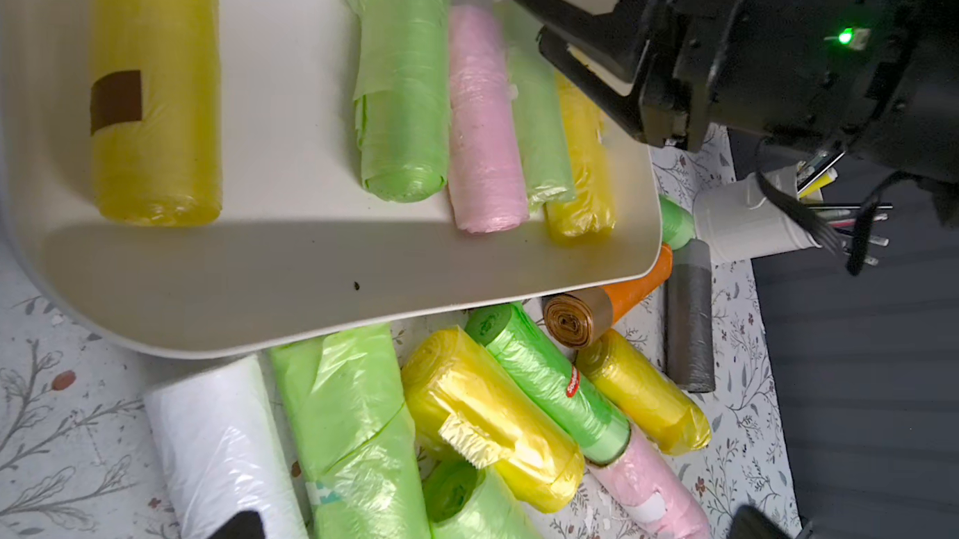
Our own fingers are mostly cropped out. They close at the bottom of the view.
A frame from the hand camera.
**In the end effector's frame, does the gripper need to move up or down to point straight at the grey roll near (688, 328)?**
It's down in the gripper's frame.

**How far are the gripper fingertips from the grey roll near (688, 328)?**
About 0.420 meters from the grey roll near (688, 328).

